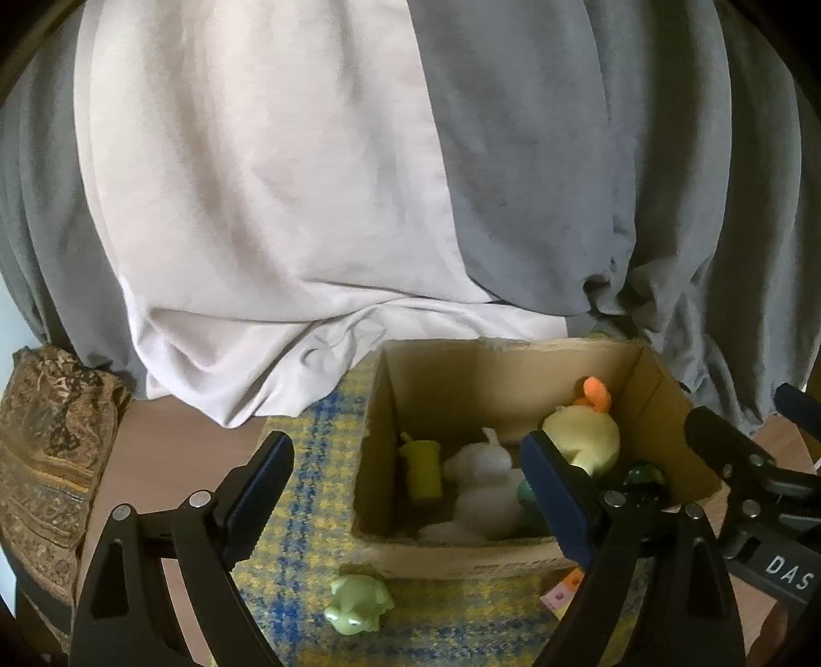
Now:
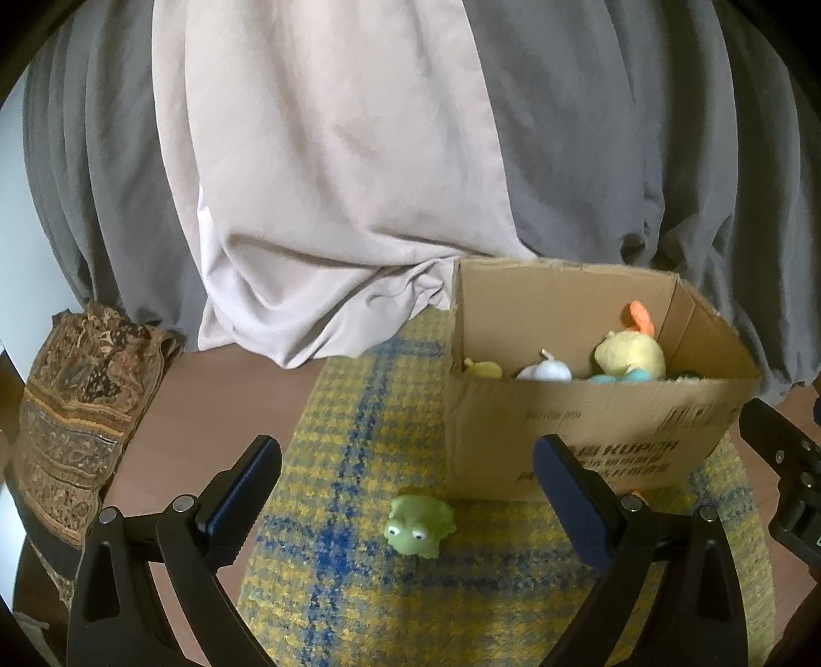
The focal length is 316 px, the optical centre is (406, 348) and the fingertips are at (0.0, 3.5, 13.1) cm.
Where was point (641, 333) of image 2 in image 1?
[595, 409]
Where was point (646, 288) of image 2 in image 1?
[605, 359]
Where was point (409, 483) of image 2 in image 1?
[349, 560]
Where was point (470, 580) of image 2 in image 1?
[410, 650]
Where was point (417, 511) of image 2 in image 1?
[352, 598]
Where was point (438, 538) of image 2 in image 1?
[377, 616]
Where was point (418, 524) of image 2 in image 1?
[353, 613]
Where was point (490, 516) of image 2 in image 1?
[427, 593]
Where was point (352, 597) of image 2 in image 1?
[306, 661]
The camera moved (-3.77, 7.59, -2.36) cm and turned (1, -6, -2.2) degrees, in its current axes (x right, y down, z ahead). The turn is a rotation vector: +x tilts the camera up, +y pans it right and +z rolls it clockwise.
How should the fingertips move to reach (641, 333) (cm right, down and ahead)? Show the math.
Match in image 1: (595, 409)
Lens distortion: too large to triangulate
Depth by eye ≈ 23.2 cm
Right of the camera ≈ 21.7 cm
Down from the camera ≈ -1.4 cm
From the fingertips = (right, down, depth) − fingertips = (21.7, -1.4, 23.2) − (0.0, 3.5, 13.1) = (21.7, -4.9, 10.1) cm
Between the fingers? no
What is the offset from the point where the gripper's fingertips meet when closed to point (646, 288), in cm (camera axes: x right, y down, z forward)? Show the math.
Match in image 1: (605, 359)
Lens distortion: too large to triangulate
Depth by eye ≈ 23.0 cm
Right of the camera ≈ 22.7 cm
Down from the camera ≈ -5.7 cm
From the fingertips = (right, down, depth) − fingertips = (22.7, -5.7, 23.0) − (0.0, 3.5, 13.1) = (22.7, -9.2, 9.9) cm
Between the fingers? no
